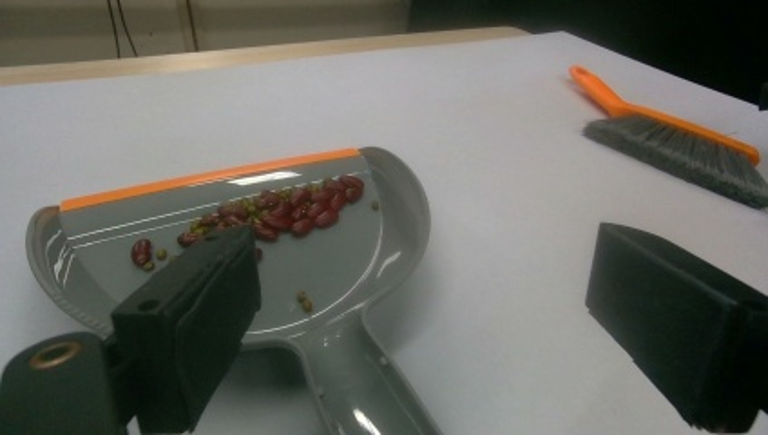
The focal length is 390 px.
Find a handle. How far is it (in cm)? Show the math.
Pixel: (384, 403)
Endpoints: (321, 415), (395, 366)
Span in the image = sqrt((395 - 321)^2 + (415 - 366)^2) = 89 px
Actual span ≈ 3.4 cm
Distance = focal length * actual span / span in the image = 390 * 3.4 / 89 = 14.9 cm
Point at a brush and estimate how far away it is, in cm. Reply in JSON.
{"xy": [687, 149], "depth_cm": 32.3}
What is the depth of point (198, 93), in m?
0.324
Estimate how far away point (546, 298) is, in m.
0.203
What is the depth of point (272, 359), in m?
0.160
